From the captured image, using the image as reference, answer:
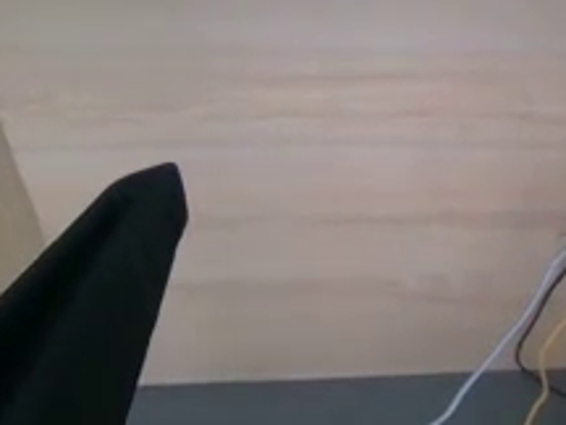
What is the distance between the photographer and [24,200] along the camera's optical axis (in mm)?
976

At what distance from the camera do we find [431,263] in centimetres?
104.0

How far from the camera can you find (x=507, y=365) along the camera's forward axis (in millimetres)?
1171

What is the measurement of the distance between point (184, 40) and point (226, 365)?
519 millimetres

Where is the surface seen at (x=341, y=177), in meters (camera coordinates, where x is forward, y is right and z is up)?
(0.954, 0.067, 0.036)

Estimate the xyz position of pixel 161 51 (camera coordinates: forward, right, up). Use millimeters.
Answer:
(856, -110, 150)

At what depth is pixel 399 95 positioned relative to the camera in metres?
0.872

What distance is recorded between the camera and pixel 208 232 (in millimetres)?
1032

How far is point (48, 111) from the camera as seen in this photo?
0.914 m

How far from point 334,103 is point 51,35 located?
268 mm

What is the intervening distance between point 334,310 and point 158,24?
17.55 inches

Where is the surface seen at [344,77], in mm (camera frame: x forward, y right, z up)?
(862, 63, 131)

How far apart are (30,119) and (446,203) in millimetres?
441

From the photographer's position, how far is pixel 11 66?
0.877 m

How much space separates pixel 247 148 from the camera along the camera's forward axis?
0.934 meters

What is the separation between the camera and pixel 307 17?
818mm

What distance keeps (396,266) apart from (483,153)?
20.1cm

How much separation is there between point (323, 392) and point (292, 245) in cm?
26.1
